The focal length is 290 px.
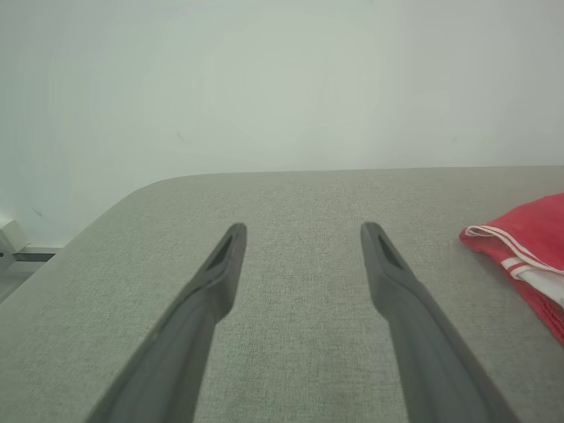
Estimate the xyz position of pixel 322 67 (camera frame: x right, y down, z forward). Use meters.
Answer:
(0.078, -0.275, 0.550)

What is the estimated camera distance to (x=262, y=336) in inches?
8.25

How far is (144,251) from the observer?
32.0 cm

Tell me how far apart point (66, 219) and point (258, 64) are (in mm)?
684

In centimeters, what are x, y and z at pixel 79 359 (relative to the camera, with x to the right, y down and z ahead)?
(-15.3, 11.2, 21.2)

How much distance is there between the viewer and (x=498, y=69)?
1.659 ft

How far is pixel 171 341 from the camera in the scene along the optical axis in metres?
0.062

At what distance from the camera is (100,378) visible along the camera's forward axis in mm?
197

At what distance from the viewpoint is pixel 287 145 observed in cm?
63.3

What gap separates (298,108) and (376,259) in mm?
550

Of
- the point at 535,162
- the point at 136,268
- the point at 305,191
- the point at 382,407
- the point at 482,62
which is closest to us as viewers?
the point at 382,407

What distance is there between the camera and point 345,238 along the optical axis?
28.7 cm

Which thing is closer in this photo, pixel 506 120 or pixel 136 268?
pixel 136 268

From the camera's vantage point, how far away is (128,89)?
62.1cm

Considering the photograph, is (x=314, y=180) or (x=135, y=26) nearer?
(x=314, y=180)

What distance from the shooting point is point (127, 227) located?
1.234 feet

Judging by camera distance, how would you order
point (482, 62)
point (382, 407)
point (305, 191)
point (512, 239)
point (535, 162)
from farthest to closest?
point (535, 162) → point (482, 62) → point (305, 191) → point (512, 239) → point (382, 407)

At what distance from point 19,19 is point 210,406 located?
0.817 metres

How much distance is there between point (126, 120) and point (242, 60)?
29.9 centimetres

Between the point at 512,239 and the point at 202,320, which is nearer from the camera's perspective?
the point at 202,320

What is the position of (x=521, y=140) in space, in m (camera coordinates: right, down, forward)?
(0.499, -0.150, 0.557)

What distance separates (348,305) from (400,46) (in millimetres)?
504

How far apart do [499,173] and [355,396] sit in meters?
0.385
